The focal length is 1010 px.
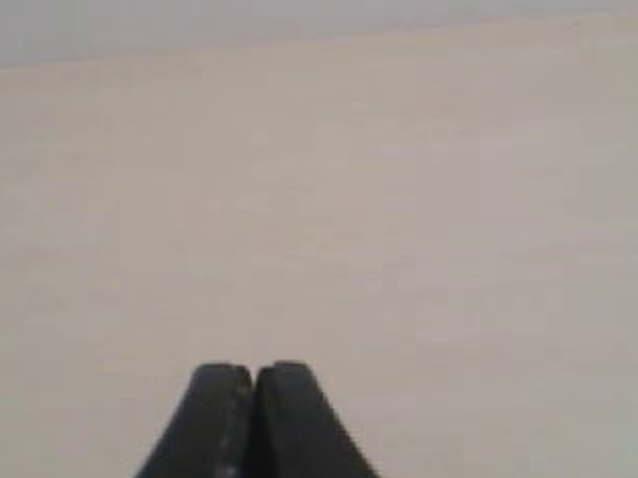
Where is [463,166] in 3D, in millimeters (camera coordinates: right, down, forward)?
(77, -39, 546)

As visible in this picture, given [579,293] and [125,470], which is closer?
[125,470]

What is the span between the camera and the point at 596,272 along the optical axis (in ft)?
1.542

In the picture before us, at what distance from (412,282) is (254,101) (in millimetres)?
197

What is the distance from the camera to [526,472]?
374 mm

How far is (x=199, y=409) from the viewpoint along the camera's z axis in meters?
0.103

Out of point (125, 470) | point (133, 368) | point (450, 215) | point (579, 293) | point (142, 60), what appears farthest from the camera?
point (142, 60)

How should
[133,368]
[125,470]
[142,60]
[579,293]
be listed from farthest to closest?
[142,60], [579,293], [133,368], [125,470]

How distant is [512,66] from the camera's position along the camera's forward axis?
64.6 cm

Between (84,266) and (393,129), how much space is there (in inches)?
7.93

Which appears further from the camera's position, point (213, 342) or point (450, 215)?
point (450, 215)

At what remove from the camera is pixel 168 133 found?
576 millimetres

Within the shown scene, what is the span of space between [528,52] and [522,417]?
13.13 inches

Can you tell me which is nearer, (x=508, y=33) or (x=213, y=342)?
(x=213, y=342)

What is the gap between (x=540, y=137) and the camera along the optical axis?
571 millimetres

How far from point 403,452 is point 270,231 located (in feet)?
0.491

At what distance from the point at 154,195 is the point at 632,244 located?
236 mm

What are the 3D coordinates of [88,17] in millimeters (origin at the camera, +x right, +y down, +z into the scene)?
(-154, -148, 657)

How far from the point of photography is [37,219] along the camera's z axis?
0.502 m

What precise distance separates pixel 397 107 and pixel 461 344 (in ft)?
0.691

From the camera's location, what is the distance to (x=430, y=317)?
17.39 inches

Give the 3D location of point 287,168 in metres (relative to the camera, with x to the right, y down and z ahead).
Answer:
(-0.017, -0.038, 0.544)

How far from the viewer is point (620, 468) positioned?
1.236 ft
